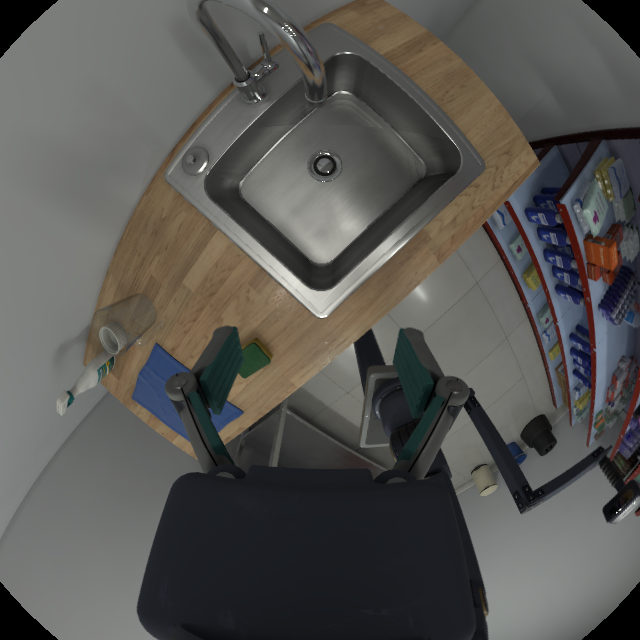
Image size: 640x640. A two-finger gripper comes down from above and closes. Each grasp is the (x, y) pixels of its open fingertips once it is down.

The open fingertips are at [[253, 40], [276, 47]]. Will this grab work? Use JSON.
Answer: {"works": false, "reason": "off_balance"}

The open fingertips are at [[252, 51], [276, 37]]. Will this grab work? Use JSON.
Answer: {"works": true}

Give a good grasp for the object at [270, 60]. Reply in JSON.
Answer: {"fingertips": [[244, 75], [268, 87]]}

